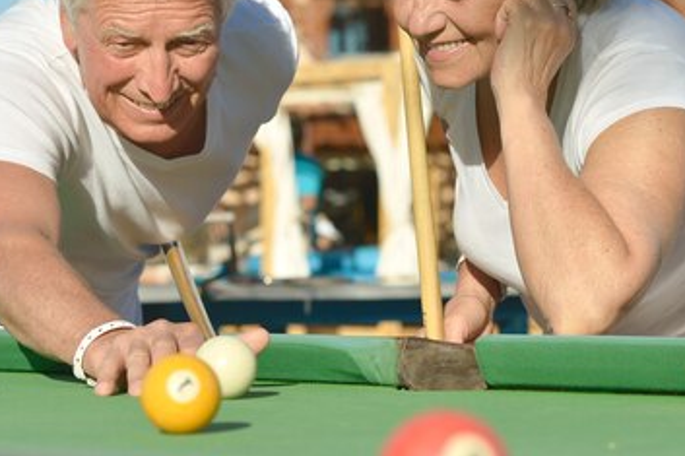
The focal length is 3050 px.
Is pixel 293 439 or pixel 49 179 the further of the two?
pixel 49 179

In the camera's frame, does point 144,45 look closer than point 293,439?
No

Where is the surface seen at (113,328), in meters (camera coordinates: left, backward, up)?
(0.37, -5.00, -0.16)

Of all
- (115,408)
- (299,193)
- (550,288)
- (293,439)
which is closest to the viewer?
(293,439)

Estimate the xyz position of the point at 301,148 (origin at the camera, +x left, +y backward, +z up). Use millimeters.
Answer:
(504, -37775, 984)

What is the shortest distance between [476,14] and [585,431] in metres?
2.25

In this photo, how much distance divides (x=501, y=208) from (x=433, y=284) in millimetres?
336

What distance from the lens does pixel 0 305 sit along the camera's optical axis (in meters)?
5.35

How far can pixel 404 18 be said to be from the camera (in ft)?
19.3

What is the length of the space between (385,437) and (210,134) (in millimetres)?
3212

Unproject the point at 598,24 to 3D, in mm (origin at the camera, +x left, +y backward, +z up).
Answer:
(-506, -6021, 403)

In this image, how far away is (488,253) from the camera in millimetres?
6268

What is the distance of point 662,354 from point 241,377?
2.03 ft

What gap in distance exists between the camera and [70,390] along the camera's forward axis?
487 centimetres

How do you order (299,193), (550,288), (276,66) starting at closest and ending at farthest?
(550,288)
(276,66)
(299,193)

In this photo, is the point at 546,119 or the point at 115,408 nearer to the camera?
the point at 115,408

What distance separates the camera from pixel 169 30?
597cm

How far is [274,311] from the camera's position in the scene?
43.4ft

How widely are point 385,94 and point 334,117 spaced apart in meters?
12.8

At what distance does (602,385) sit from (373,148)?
22.7 meters

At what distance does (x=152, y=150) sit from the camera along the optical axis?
21.6 ft

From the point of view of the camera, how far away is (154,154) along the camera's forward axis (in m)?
6.60

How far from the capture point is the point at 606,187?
18.0 ft
